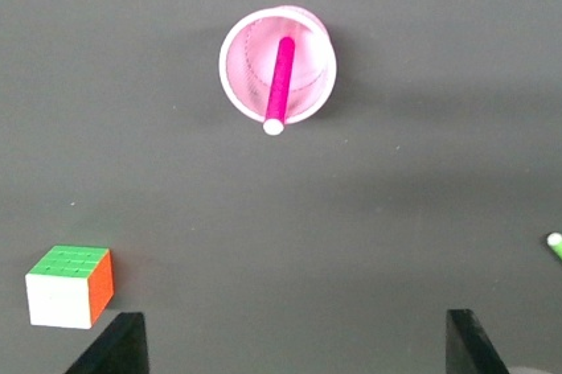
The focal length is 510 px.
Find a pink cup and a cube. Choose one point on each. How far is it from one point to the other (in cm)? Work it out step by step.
Pink cup: pixel (249, 78), depth ≈ 47.2 cm
Cube: pixel (69, 284), depth ≈ 50.6 cm
Difference across the image ≈ 27.2 cm
Depth difference = 50.6 - 47.2 = 3.4 cm
Distance = √(difference across the image² + depth difference²) = √(27.2² + 3.4²) = 27.4 cm
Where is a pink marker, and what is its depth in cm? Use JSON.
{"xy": [281, 85], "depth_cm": 41.5}
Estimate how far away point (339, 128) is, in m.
0.515
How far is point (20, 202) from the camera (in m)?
0.541
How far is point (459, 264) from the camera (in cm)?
56.7
